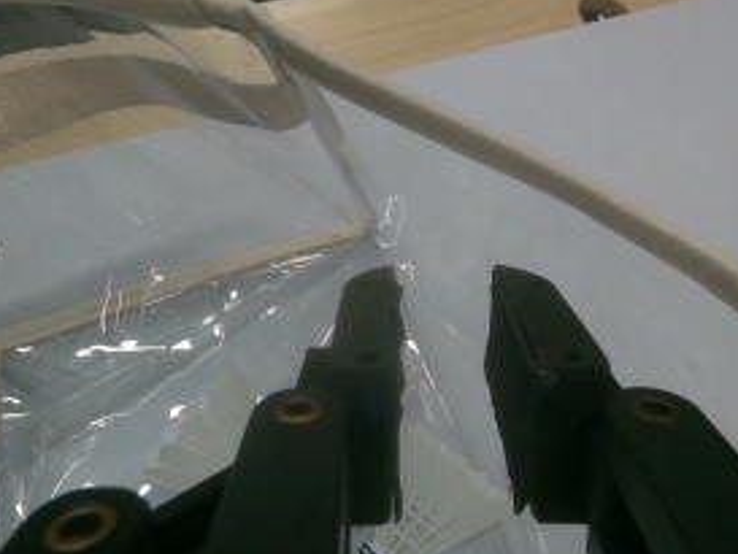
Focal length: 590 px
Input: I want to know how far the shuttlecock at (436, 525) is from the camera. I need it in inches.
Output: 11.1 in
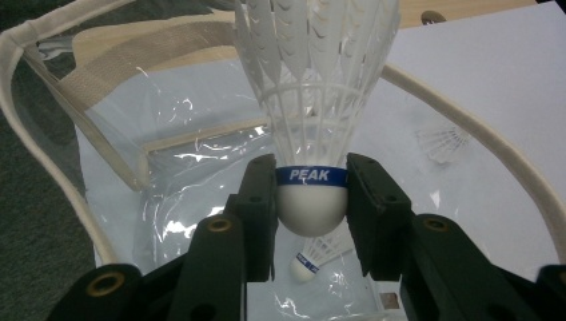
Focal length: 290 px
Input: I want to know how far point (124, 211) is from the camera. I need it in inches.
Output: 11.8 in
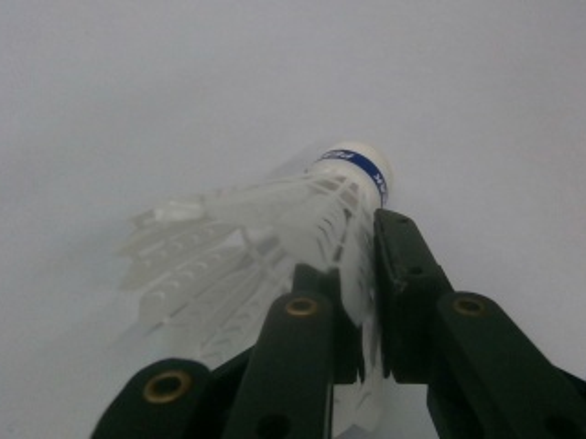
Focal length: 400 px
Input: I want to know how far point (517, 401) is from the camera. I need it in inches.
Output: 1.9 in
